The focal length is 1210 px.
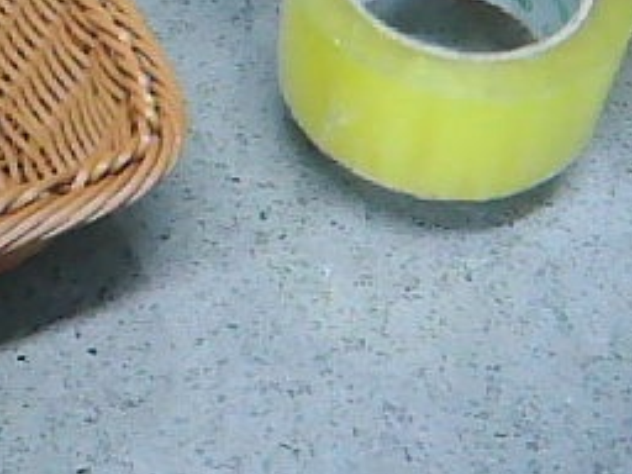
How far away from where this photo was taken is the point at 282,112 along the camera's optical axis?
0.426 m

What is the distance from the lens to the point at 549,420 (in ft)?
1.174

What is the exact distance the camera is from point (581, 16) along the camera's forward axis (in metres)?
0.366

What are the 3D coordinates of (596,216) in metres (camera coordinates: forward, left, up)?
(0.409, -0.095, 0.007)

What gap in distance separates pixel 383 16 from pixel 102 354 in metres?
0.159

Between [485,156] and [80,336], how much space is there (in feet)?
0.431

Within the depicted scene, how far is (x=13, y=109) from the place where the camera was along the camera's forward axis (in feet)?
1.265

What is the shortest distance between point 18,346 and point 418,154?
0.130 m

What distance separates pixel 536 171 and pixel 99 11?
14.4cm

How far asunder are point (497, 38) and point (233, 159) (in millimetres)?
106

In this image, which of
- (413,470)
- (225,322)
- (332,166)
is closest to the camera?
(413,470)

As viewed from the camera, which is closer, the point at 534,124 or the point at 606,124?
the point at 534,124

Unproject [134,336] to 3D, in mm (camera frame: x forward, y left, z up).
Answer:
(363, 53, -29)

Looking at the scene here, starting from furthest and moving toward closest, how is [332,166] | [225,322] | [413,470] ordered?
1. [332,166]
2. [225,322]
3. [413,470]

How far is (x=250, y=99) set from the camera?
42.8cm

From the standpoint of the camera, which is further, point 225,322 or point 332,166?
point 332,166

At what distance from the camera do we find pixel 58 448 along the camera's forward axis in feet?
1.112

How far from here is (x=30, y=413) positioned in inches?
13.56

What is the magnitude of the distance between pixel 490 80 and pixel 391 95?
0.029 m

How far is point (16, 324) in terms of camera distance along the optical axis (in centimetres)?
36.1

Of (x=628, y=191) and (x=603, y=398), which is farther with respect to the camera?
(x=628, y=191)

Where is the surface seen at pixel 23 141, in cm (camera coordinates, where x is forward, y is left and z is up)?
(38.3, 9.2, 3.0)

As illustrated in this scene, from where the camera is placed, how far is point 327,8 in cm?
35.5
